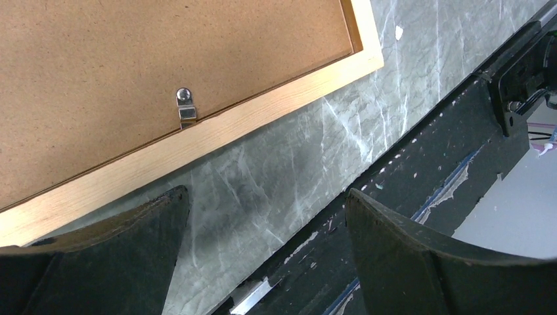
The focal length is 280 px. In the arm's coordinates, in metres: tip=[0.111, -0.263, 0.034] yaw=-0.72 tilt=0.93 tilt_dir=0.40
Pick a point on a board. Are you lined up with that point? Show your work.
Board: at (31, 218)
Where the gripper would land, going straight down: (247, 185)
Gap right in the image ≈ -0.098 m
Gap up in the image ≈ -0.002 m
Image right, in the arm's axes = (cos(yaw), sin(yaw)) = (cos(-0.72), sin(-0.72)) = (0.752, -0.659)
Image up, in the arm's axes = (-sin(yaw), cos(yaw)) = (0.659, 0.752)
Move = gap right · image right + gap up · image up = -0.098 · (0.752, -0.659) + (-0.002) · (0.659, 0.752) = (-0.075, 0.063) m
New position = tip + move = (0.111, -0.263) + (-0.075, 0.063) = (0.036, -0.200) m
Length of the move = √((-0.075)² + 0.063²) = 0.098 m
Lined up (within 0.02 m)? 0.098 ≥ 0.02, so no
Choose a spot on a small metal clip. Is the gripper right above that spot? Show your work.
Small metal clip: at (184, 100)
Where the gripper would land, going straight down: (247, 185)
Gap right in the image ≈ -0.038 m
Gap up in the image ≈ 0.046 m
Image right, in the arm's axes = (cos(yaw), sin(yaw)) = (cos(-0.72), sin(-0.72)) = (0.752, -0.659)
Image up, in the arm's axes = (-sin(yaw), cos(yaw)) = (0.659, 0.752)
Move = gap right · image right + gap up · image up = -0.038 · (0.752, -0.659) + 0.046 · (0.659, 0.752) = (0.002, 0.060) m
New position = tip + move = (0.111, -0.263) + (0.002, 0.060) = (0.113, -0.203) m
Length of the move = √(0.002² + 0.060²) = 0.060 m
Lined up (within 0.02 m)? 0.060 ≥ 0.02, so no
